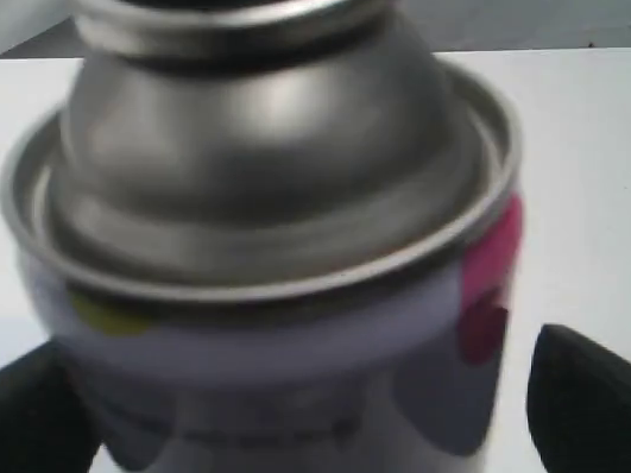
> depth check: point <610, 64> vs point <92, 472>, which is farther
Point <610, 64>.
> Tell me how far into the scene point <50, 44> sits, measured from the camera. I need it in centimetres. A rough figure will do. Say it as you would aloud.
Seventy-four centimetres.
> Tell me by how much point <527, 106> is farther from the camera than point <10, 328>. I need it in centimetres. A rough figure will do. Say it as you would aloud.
Eleven centimetres.
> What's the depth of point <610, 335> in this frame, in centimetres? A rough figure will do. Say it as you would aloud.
Twenty centimetres.
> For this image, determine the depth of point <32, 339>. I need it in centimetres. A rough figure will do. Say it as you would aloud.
Twenty-two centimetres.
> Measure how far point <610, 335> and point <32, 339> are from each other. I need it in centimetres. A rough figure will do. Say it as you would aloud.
Twenty-one centimetres.
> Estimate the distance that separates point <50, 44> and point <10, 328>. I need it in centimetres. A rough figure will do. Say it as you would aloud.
Sixty-two centimetres.
